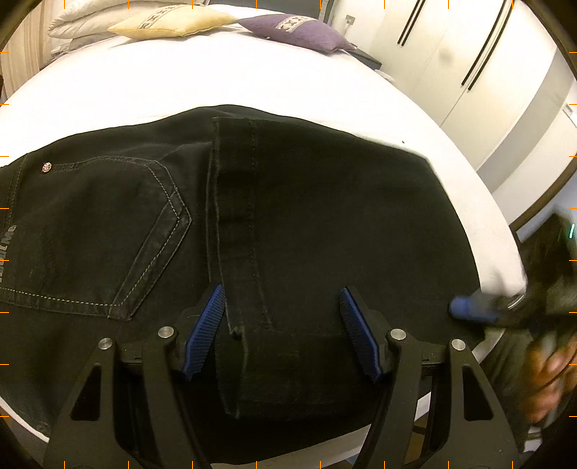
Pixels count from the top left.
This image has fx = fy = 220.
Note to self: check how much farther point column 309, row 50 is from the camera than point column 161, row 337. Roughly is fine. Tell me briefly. Roughly 0.55 metres.
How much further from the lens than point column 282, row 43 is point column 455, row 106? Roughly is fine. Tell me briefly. Point column 455, row 106 is farther by 0.38 metres.
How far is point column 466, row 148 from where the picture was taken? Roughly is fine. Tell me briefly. Maybe 1.03 metres.
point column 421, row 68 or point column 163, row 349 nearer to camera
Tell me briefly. Closer: point column 163, row 349
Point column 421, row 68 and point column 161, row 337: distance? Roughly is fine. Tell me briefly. It's about 2.12 metres.
